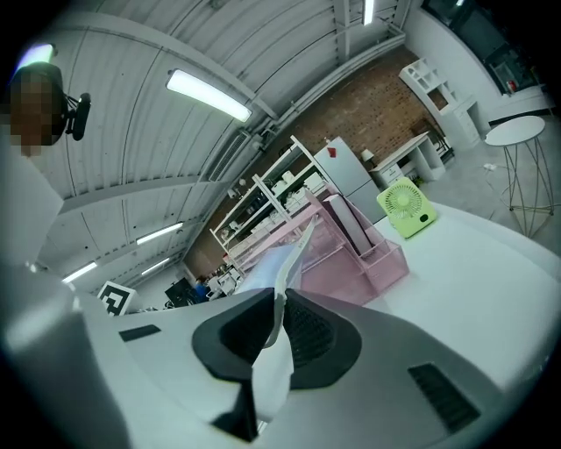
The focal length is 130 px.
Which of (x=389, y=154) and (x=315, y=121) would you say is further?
(x=315, y=121)

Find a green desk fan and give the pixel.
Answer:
[405, 208]

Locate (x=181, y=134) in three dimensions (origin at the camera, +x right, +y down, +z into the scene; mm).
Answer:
(-1408, -1285, 1430)

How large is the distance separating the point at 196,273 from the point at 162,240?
9.094ft

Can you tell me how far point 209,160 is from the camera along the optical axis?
2161mm

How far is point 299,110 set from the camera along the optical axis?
2.079 m

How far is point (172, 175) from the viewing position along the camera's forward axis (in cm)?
197.0

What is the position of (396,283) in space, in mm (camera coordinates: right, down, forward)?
(260, 133, 219)

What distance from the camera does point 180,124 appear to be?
1.277m

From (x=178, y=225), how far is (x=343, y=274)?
376.3 centimetres

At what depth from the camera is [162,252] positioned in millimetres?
4013

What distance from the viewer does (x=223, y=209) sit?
3.752m

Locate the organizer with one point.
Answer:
(356,250)

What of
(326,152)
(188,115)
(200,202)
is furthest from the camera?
(200,202)

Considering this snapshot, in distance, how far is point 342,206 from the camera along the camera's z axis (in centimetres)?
35.6

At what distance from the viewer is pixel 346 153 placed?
1.738m

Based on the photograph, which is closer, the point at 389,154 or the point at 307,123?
the point at 389,154

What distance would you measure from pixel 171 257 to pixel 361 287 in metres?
6.052

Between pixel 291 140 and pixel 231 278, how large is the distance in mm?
4020
